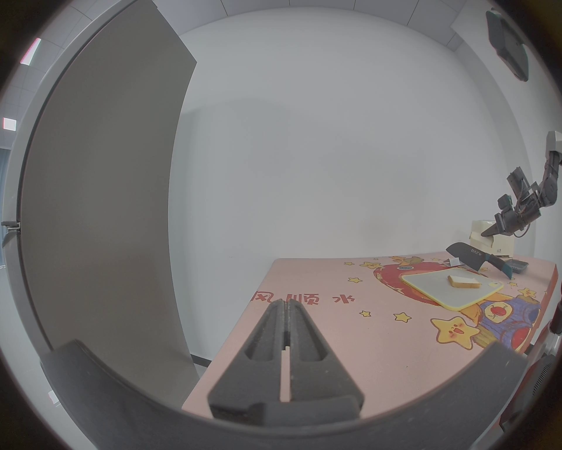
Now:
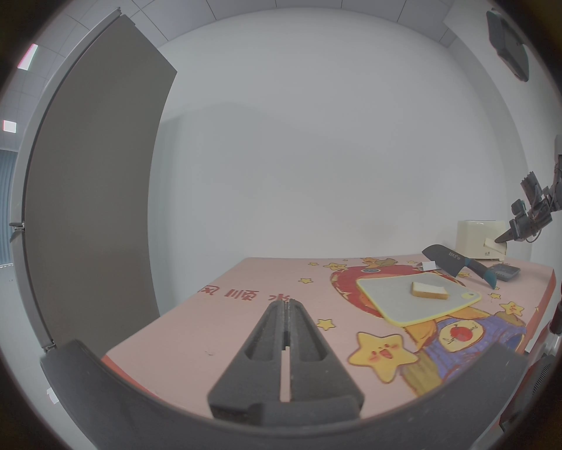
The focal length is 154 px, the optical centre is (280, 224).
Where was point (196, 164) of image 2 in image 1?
[219, 161]
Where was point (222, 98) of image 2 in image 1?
[245, 93]
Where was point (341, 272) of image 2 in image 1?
[381, 270]
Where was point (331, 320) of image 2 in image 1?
[404, 313]
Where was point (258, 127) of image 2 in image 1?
[286, 124]
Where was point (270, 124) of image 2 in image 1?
[299, 122]
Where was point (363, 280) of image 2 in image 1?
[407, 276]
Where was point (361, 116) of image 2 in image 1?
[385, 118]
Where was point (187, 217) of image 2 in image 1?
[209, 216]
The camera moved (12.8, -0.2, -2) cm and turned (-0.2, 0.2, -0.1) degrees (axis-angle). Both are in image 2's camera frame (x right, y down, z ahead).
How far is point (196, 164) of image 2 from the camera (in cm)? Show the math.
In image 1: (219, 161)
Lens distortion: too large to triangulate
Estimated depth: about 66.9 cm
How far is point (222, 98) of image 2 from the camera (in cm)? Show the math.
In image 1: (245, 93)
Lens distortion: too large to triangulate
Estimated depth: about 64.6 cm
